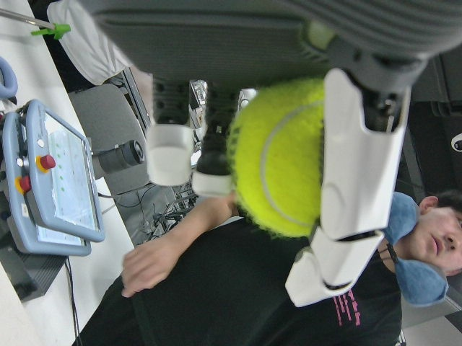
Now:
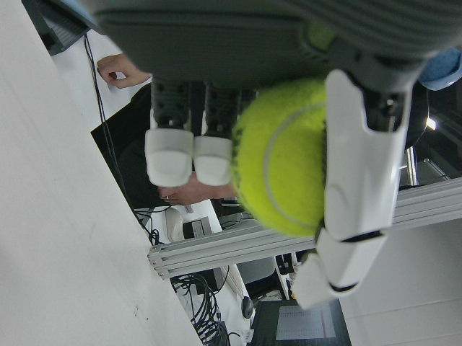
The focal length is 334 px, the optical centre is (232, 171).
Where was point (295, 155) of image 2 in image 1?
moved
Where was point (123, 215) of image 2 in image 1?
out of view
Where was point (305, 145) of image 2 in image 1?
moved
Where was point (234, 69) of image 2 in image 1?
on the gripper
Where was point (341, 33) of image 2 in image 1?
on the gripper
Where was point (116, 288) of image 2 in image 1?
out of view
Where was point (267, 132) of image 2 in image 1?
moved
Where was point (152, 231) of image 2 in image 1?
out of view
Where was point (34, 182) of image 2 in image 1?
out of view
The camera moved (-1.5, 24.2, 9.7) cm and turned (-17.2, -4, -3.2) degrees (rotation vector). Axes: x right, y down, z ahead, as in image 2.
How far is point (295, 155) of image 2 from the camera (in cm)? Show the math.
In image 1: it moved, so can't triangulate
Depth ≈ 10.4 cm
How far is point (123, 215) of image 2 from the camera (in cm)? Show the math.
In image 1: out of view, so can't triangulate
Depth ≈ 62.5 cm
